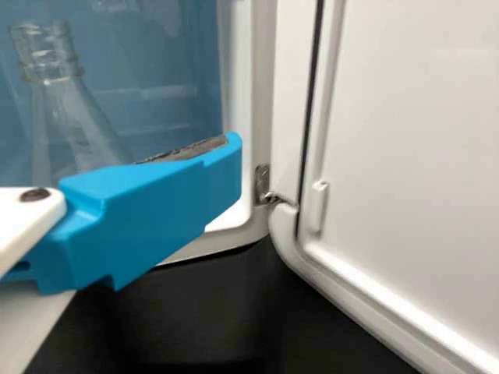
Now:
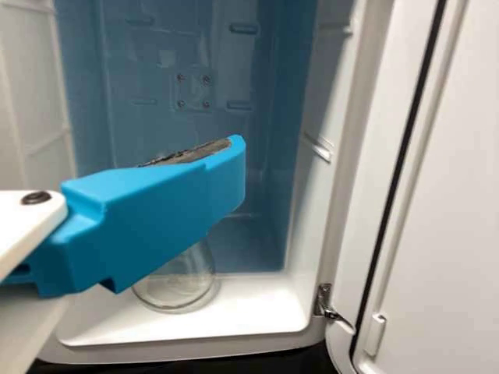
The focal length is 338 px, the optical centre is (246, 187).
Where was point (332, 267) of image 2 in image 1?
[267, 144]
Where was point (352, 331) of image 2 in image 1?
[294, 210]
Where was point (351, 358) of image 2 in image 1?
[296, 240]
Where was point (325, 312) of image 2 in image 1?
[265, 197]
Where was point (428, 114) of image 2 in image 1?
out of view
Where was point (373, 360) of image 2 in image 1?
[320, 236]
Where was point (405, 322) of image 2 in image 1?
[348, 181]
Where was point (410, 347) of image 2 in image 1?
[355, 209]
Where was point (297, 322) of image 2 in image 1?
[238, 217]
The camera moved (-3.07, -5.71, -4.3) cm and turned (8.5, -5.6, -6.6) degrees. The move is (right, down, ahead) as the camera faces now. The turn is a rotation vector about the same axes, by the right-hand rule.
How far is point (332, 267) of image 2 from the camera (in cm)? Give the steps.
Same point in image 1: (267, 144)
Lens distortion: small
Without the rotation = (267, 144) rotated by (-8.5, 5.6, 6.6) degrees = (302, 199)
Disparity in y = 199 − 267 = -68 px
Pixels from centre = 199 − 187 = 12 px
Depth = (focal length × move down − pixels from centre × move ahead) ÷ disparity = (338 × (-5.71) − 12 × (-4.3)) ÷ (-68) = (-1929.98 − (-51.6)) ÷ (-68) = -1878.38 ÷ (-68) = 27.6 cm
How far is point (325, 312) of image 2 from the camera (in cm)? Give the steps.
Same point in image 1: (265, 197)
Lens distortion: small
Without the rotation = (265, 197) rotated by (-8.5, 5.6, 6.6) degrees = (295, 252)
Disparity in y = 252 − 312 = -60 px
Pixels from centre = 252 − 187 = 65 px
Depth = (focal length × move down − pixels from centre × move ahead) ÷ disparity = (338 × (-5.71) − 65 × (-4.3)) ÷ (-60) = (-1929.98 − (-279.5)) ÷ (-60) = -1650.48 ÷ (-60) = 27.5 cm
